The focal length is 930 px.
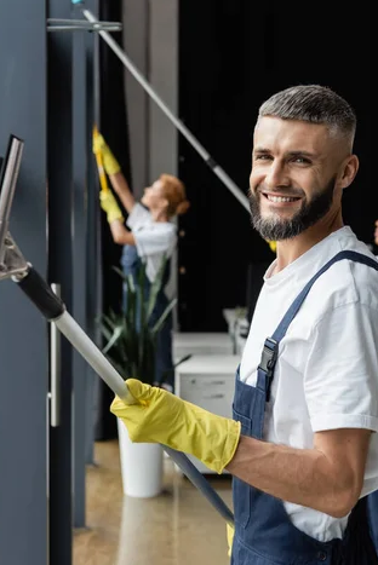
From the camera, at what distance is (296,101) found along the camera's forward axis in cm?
145

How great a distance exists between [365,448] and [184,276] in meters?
5.54

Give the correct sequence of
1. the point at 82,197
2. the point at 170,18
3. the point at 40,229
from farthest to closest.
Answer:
the point at 170,18
the point at 82,197
the point at 40,229

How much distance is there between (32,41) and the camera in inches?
87.4

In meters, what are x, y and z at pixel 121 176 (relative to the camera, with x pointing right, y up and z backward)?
(-0.39, 0.62, -5.40)

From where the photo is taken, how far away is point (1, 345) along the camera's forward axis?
2294 mm

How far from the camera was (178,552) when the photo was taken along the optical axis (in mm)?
3698

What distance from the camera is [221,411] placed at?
188 inches

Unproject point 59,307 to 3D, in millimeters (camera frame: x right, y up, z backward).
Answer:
(-178, -35, -1284)

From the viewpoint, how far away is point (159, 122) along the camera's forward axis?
249 inches

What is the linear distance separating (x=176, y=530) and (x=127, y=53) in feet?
11.5

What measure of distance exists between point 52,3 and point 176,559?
2.13 meters

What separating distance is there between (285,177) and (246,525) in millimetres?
589

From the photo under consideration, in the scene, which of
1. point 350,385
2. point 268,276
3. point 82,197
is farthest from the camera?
point 82,197

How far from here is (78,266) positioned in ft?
13.7

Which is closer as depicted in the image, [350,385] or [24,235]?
[350,385]

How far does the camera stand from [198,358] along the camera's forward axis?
16.8 feet

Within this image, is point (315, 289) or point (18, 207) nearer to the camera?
point (315, 289)

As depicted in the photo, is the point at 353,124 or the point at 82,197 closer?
the point at 353,124

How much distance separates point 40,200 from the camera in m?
2.28

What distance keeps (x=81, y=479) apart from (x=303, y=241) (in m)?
2.73

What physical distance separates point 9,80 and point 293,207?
1.01 m

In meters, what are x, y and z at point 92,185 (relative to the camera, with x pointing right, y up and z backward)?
(-0.52, 0.52, -4.97)
